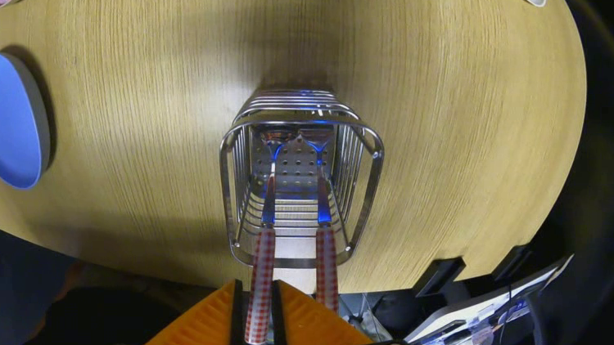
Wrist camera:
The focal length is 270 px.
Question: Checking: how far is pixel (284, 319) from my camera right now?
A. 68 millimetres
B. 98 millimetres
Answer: B.

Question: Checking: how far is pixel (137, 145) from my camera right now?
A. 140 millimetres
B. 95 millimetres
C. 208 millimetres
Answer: C.

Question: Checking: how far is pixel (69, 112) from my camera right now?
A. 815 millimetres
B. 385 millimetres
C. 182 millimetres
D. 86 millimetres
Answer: C.

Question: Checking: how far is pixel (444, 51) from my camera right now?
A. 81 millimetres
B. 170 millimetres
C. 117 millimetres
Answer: B.

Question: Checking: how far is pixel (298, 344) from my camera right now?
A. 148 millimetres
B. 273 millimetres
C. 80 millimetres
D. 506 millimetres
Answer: C.

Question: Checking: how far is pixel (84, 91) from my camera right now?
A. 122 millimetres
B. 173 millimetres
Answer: B.

